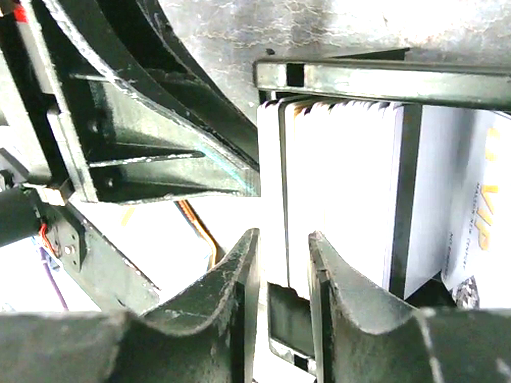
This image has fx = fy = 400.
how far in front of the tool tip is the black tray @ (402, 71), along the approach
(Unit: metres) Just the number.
0.007

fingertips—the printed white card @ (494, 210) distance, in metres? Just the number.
0.075

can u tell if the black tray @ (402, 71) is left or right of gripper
right

